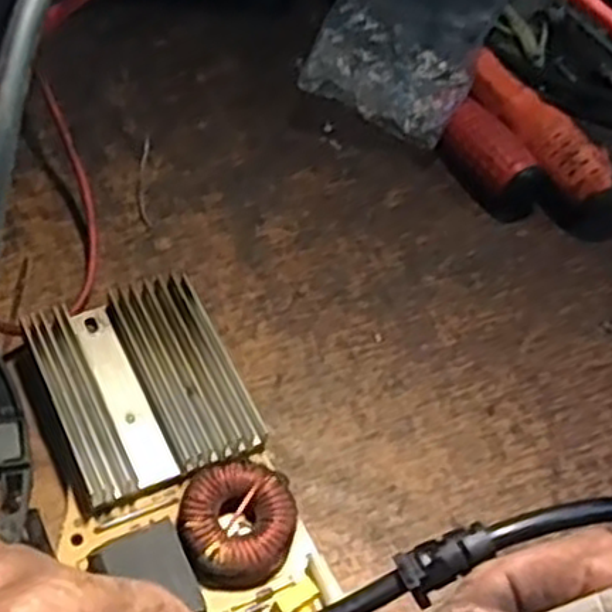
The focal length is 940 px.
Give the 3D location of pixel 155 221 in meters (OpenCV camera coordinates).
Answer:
(-0.059, -0.033, 0.363)

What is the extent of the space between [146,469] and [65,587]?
10.4 cm

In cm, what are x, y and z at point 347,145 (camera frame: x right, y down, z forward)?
(1.7, -6.8, 40.1)

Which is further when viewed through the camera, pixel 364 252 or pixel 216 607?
pixel 364 252

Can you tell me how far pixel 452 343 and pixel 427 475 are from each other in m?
0.055

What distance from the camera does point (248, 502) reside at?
0.288 m

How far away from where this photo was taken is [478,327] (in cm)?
35.6

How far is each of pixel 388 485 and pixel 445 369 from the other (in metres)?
0.052

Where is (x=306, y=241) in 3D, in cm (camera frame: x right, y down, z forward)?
(0.0, -2.5, 36.8)

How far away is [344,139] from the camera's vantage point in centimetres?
40.3

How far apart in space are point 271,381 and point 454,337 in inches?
2.82

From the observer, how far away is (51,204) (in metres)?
0.361

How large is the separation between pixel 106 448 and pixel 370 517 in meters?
0.088

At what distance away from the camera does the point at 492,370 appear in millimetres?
345

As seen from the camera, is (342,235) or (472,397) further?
(342,235)

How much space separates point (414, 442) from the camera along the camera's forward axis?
1.060ft

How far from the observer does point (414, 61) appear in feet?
1.297

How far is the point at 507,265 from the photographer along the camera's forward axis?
0.376 metres

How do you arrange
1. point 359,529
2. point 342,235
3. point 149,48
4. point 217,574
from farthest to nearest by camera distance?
1. point 149,48
2. point 342,235
3. point 359,529
4. point 217,574

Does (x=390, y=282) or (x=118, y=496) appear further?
(x=390, y=282)

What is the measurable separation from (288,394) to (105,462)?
0.070 m

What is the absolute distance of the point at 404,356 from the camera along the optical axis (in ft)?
1.124

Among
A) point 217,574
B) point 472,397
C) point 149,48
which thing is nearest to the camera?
point 217,574
